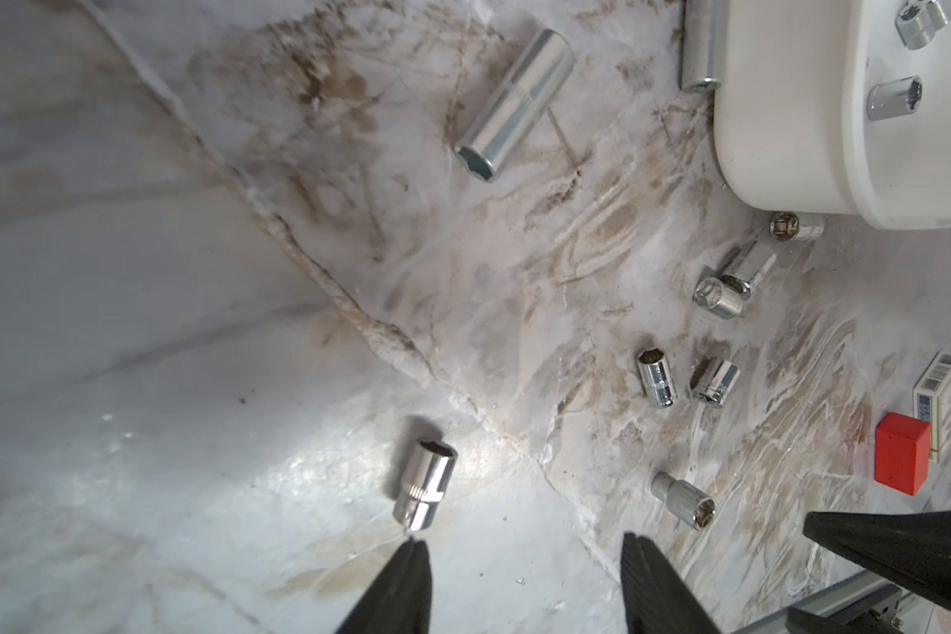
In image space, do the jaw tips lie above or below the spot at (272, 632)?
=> above
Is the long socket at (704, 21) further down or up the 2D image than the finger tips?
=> up
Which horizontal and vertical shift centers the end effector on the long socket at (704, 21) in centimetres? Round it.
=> 7 to the right; 11 up
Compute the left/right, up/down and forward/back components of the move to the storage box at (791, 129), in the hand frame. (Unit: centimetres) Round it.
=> 10 to the right; 8 up; 11 forward
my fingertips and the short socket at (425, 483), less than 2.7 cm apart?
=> no
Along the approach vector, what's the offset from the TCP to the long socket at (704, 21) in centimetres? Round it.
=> 14
